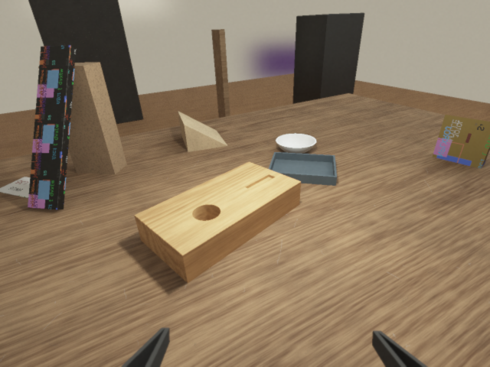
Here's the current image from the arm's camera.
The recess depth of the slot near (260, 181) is 4 mm.
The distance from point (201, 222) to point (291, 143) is 352 mm.
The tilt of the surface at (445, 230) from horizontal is 0 degrees.
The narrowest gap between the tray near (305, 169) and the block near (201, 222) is 25 mm.
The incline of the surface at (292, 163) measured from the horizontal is 2 degrees.
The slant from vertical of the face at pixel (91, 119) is 0 degrees.
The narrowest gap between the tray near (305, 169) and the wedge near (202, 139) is 126 mm.
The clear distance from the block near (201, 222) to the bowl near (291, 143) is 123 mm.
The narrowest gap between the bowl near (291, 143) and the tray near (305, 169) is 12 mm.
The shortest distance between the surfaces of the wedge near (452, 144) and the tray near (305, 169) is 192 mm.
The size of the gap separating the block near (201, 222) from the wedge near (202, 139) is 177 mm.
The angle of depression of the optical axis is 29 degrees.
